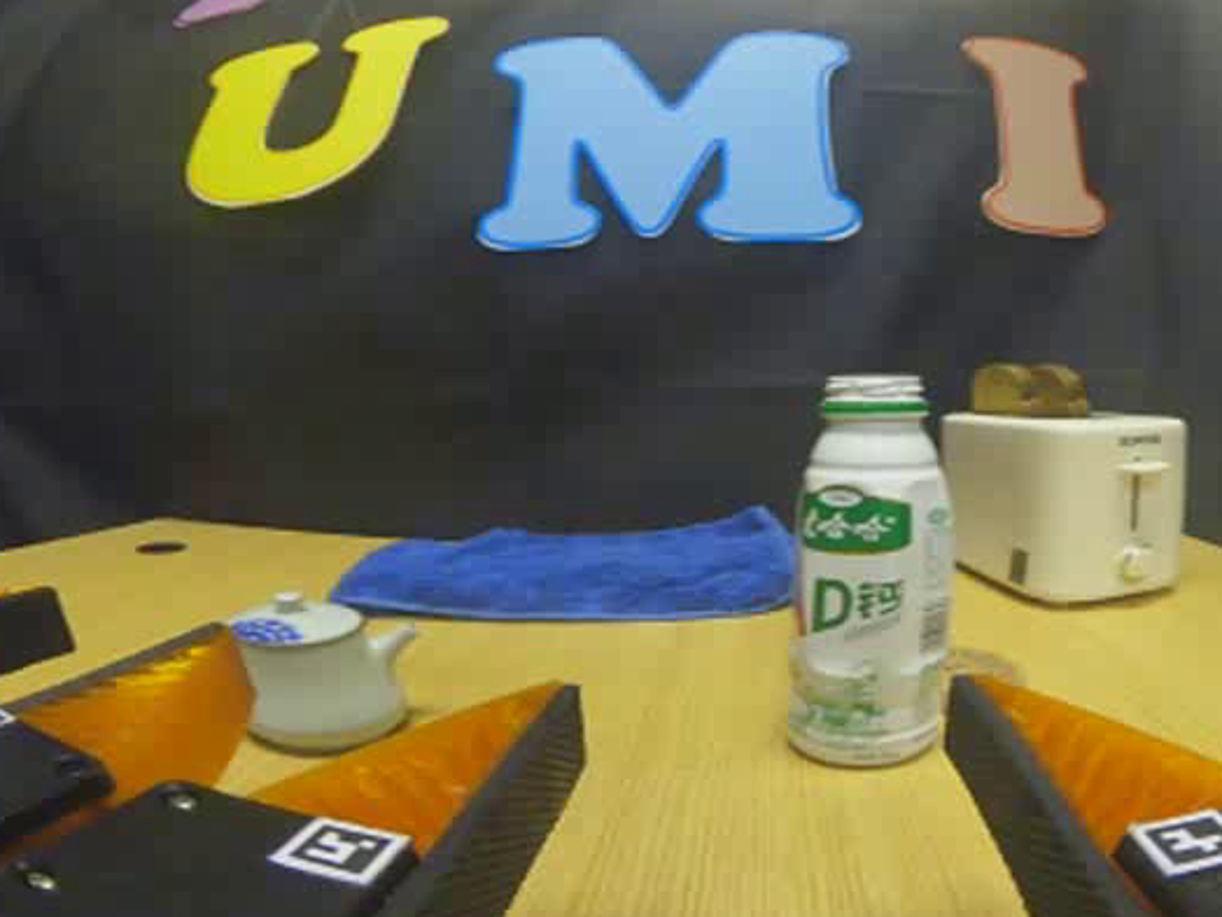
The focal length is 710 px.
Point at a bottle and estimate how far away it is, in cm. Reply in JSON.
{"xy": [873, 593], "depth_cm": 25.7}
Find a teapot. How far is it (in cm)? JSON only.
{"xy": [322, 668], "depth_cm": 24.8}
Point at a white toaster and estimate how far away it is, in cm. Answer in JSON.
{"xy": [1064, 505], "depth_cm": 46.1}
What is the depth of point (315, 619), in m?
0.270
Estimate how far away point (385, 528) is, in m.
0.698
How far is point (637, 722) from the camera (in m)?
0.316
